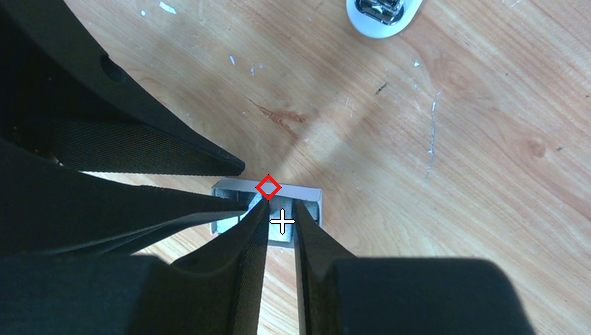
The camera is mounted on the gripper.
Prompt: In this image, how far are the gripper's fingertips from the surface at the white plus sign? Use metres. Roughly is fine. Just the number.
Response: 0.01

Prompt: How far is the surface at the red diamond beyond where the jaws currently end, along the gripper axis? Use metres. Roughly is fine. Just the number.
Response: 0.01

